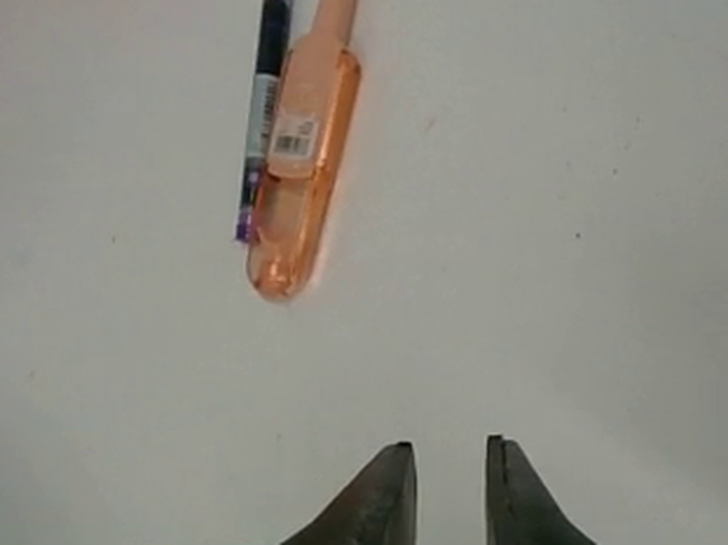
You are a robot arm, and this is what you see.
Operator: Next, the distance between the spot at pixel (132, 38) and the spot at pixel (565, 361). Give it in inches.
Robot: 8.7 in
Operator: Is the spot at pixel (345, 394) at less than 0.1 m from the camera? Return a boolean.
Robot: False
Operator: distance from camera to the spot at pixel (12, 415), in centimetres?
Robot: 37.2 cm
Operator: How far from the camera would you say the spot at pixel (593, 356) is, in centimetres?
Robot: 25.3 cm
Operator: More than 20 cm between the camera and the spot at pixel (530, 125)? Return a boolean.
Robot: True
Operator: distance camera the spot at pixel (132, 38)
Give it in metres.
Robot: 0.377 m
